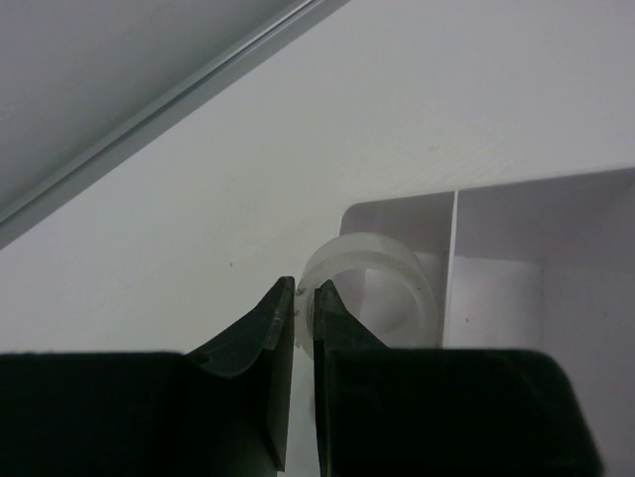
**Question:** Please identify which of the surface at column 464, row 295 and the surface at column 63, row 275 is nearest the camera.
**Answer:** The surface at column 464, row 295.

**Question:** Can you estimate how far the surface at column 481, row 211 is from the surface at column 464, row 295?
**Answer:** 0.076 meters.

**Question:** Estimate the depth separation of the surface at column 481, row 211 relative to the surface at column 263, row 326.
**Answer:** 0.046 meters.

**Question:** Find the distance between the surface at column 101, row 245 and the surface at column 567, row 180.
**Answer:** 0.290 meters.

